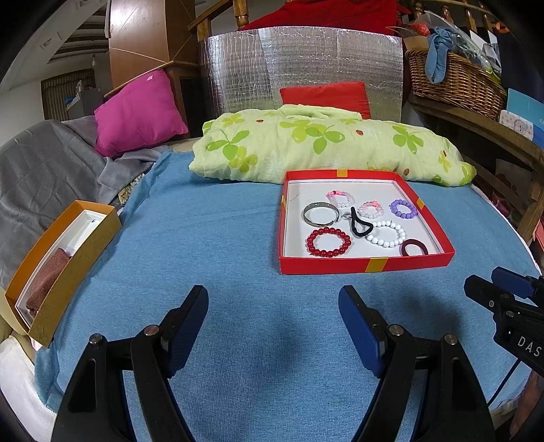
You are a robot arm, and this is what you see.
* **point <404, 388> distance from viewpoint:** 4.0 cm.
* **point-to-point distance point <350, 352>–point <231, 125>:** 55.0 cm.
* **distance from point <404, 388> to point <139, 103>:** 93.0 cm.
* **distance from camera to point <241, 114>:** 54.2 cm.
